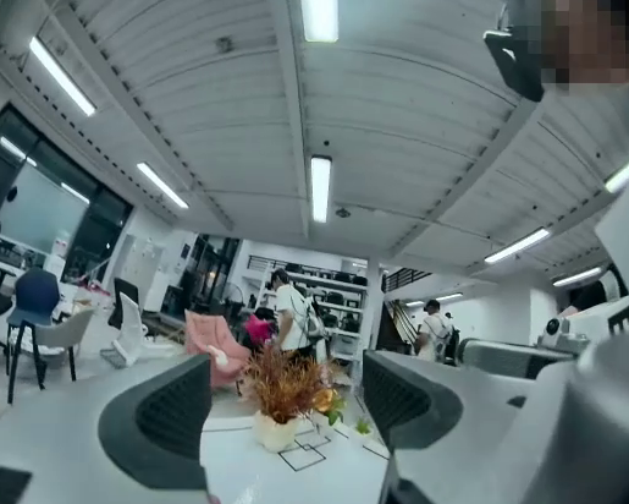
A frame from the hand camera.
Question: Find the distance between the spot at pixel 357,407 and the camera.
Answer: 2.04 m.

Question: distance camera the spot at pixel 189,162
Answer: 2.20 m.

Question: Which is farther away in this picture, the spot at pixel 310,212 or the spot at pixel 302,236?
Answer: The spot at pixel 302,236.

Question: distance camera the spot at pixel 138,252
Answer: 2.76 m.

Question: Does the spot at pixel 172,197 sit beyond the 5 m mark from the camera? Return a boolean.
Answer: False

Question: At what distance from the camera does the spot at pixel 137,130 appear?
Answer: 1.40 m.

